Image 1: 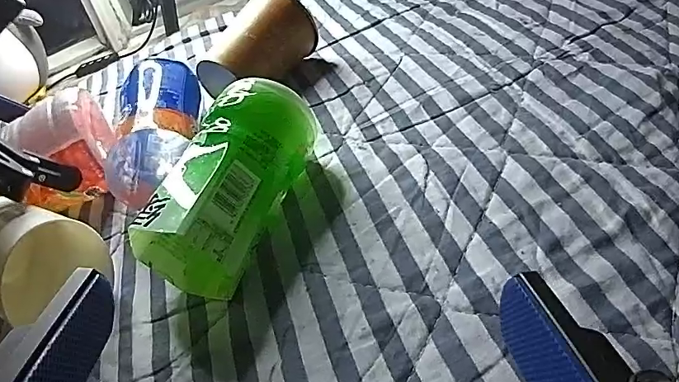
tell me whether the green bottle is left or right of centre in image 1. Left
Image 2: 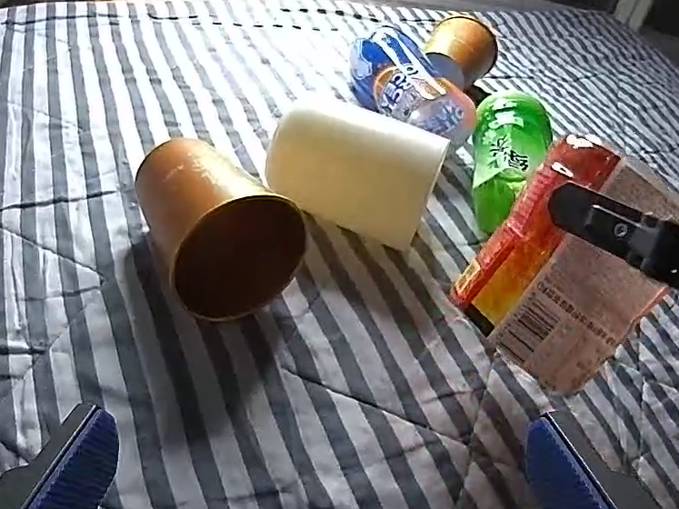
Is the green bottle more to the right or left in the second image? Right
